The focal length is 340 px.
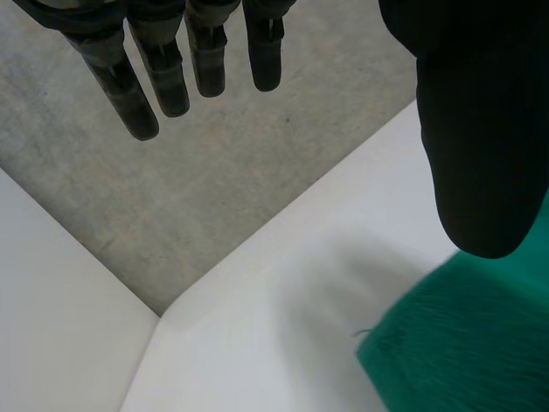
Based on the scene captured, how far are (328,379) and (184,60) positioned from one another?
0.448 meters

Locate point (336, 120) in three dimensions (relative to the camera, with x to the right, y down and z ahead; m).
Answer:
(0.094, -0.130, 0.522)

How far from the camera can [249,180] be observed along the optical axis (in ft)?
1.739

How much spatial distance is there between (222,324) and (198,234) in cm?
21.6

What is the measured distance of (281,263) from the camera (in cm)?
37.0

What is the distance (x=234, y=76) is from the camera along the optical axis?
495 millimetres

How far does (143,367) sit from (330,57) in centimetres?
48.6

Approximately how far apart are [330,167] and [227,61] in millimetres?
217

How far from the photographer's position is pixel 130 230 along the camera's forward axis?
53.0 centimetres

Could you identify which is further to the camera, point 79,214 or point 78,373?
point 79,214

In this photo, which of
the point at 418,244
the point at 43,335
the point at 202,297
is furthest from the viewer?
the point at 202,297

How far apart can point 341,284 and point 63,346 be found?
30.6 centimetres

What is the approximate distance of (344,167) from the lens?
49.7 cm

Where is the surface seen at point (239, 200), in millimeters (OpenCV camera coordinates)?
(-55, -8, 535)

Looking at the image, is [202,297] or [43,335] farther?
[202,297]

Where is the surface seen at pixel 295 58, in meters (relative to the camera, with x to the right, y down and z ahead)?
(0.030, -0.214, 0.497)

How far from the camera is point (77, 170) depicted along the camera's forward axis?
0.503m

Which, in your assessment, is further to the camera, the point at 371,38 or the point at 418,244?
the point at 371,38

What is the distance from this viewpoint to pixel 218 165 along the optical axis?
0.521 meters

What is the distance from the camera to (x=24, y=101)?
0.475 meters

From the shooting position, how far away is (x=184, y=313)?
1.528ft

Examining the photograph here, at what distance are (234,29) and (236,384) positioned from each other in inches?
17.52

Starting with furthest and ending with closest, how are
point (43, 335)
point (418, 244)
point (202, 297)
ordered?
point (202, 297), point (43, 335), point (418, 244)
